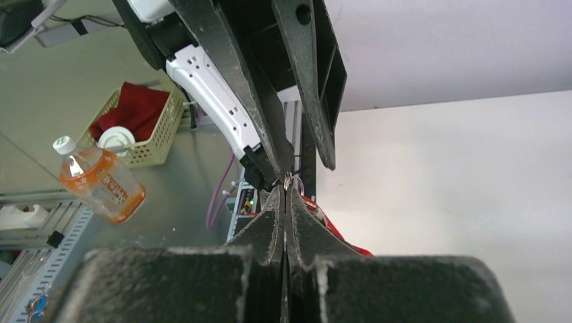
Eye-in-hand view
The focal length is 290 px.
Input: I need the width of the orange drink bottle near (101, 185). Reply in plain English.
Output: 10.5cm
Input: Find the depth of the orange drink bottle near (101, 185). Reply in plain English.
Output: 53.5cm or so.
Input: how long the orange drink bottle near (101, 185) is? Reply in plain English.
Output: around 17.3cm
